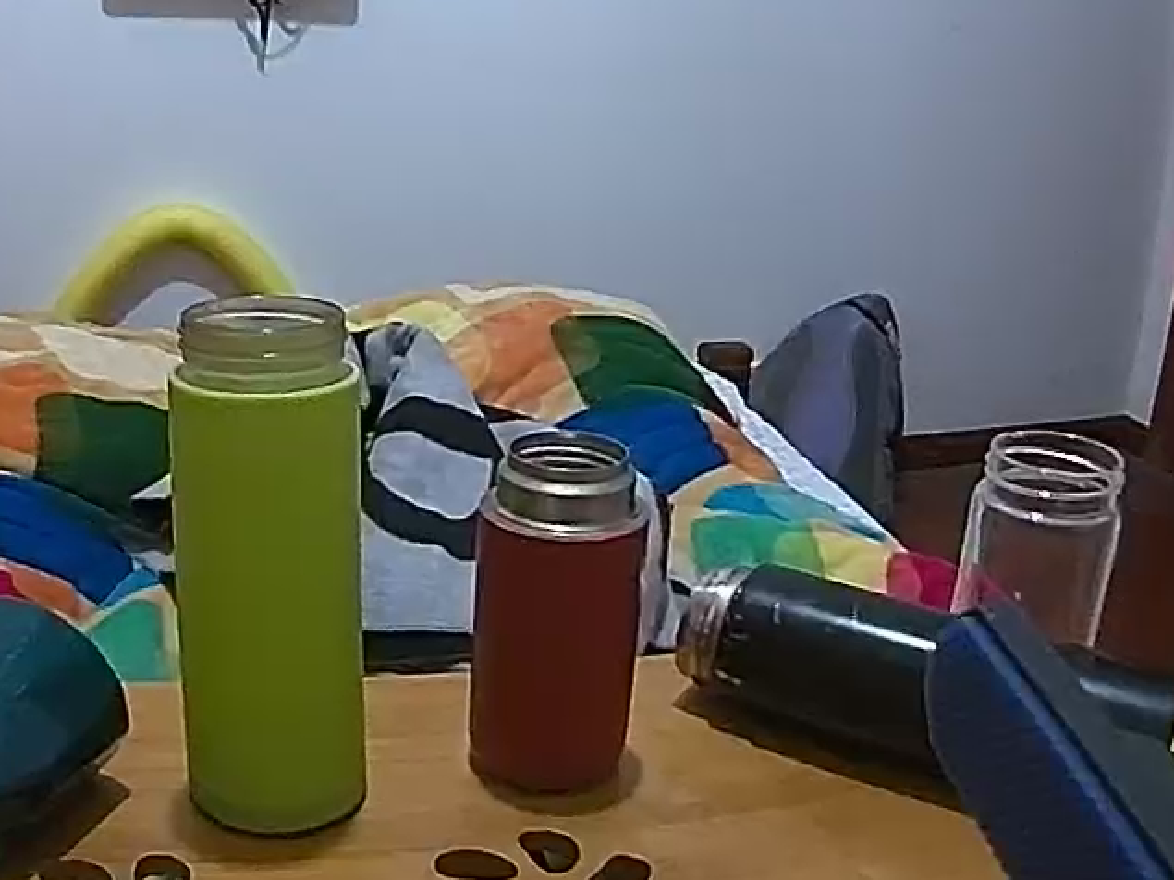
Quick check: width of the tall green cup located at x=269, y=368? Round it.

6 cm

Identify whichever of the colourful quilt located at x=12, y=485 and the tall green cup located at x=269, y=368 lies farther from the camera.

the colourful quilt

